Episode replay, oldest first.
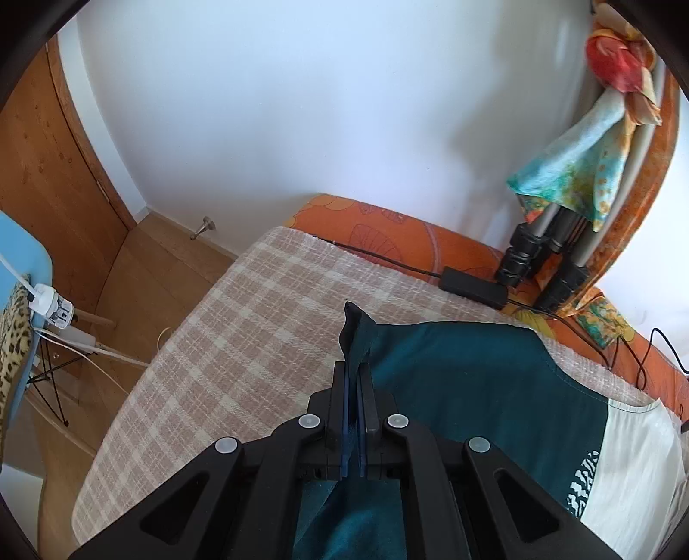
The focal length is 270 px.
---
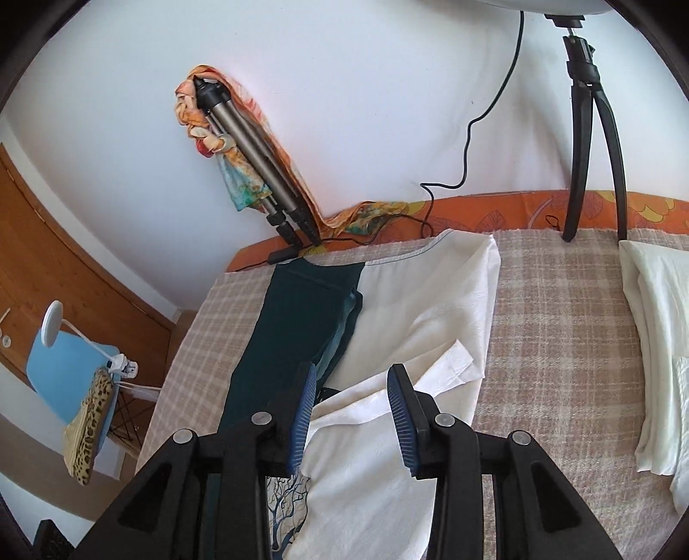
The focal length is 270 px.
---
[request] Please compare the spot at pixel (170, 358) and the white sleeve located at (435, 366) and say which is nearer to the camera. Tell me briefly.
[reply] The white sleeve located at (435, 366), I think.
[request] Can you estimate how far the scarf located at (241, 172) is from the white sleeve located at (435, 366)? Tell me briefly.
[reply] 32.2 centimeters
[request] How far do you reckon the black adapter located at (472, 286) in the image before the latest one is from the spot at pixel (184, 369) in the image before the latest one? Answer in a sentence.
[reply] I'd say 27.4 centimeters.
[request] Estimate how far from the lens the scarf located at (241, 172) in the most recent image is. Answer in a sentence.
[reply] That's 30.3 centimeters.
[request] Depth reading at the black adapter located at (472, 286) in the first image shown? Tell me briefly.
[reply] Estimated at 22.6 centimeters.
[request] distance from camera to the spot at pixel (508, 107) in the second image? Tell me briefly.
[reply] Looks like 19.2 centimeters.
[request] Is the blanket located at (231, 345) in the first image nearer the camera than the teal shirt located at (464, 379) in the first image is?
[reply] Nope.
